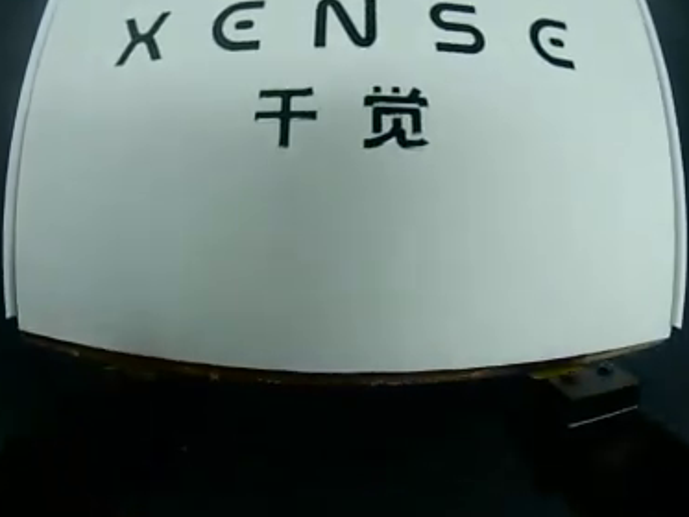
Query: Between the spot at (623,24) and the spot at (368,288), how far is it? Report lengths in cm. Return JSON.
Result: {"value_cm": 10.7}
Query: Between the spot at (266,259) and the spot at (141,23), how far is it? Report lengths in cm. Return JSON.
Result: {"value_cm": 7.5}
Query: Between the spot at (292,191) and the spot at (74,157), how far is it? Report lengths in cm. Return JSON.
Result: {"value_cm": 6.2}
